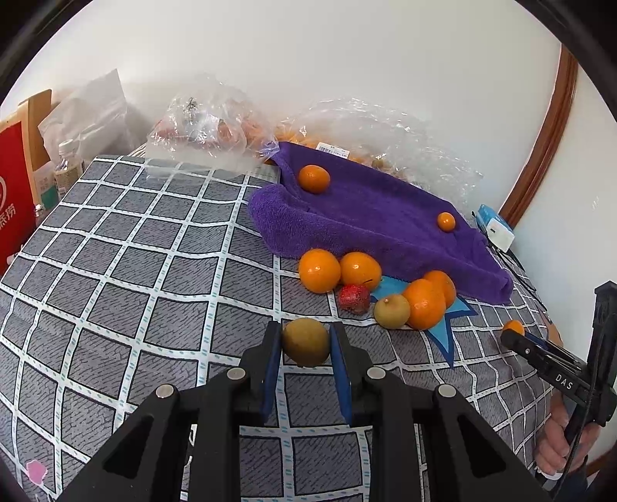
Leaving out the nearer of the brownish-green fruit @ 305,337 and the red fruit @ 354,297 to the camera, is the brownish-green fruit @ 305,337 the one left?
No.
If this photo were printed and then turned round through a half circle, which side would the orange @ 425,297 be on, left or right?
Left.
